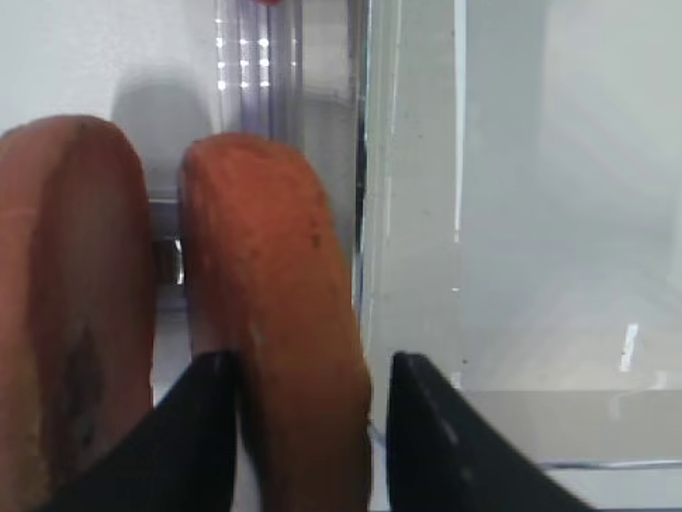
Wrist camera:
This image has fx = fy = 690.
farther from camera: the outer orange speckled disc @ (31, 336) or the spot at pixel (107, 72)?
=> The spot at pixel (107, 72)
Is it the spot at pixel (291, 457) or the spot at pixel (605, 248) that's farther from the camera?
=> The spot at pixel (605, 248)
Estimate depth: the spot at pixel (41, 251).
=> Around 0.100 metres
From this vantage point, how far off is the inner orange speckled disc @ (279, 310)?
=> Around 0.101 metres
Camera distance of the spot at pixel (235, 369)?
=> Around 0.116 metres
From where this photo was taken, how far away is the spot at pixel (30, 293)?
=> Around 0.097 metres
